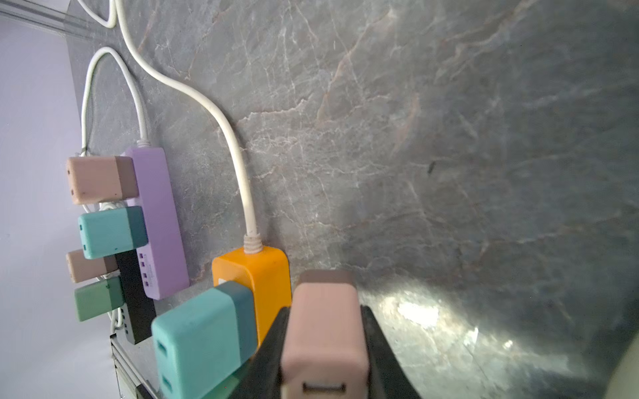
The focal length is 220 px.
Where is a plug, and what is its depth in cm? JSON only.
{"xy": [101, 176], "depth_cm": 21.6}
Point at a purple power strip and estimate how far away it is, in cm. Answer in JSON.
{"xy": [160, 255], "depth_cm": 24.5}
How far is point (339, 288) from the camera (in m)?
0.089
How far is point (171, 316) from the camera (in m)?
0.113
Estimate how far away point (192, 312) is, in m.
0.116
